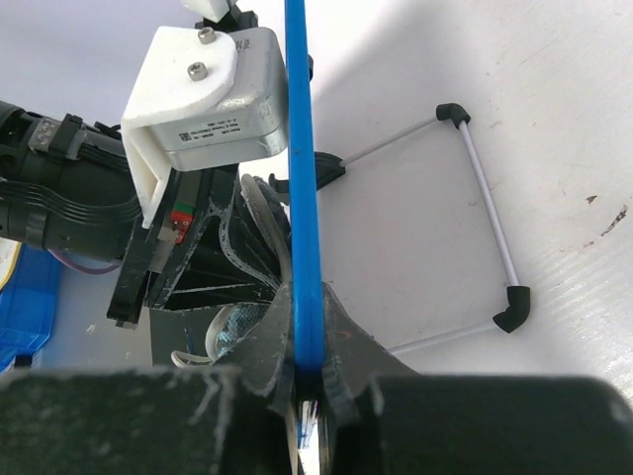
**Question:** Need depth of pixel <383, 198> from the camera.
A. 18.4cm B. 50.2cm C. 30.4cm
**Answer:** C.

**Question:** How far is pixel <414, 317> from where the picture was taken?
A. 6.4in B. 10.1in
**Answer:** B.

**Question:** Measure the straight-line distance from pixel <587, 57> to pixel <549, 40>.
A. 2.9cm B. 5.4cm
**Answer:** A.

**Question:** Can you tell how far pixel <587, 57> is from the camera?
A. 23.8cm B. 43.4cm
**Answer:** A.

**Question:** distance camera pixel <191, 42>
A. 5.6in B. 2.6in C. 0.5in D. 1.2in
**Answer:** A.

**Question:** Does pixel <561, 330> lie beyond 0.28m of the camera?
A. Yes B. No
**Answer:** B.

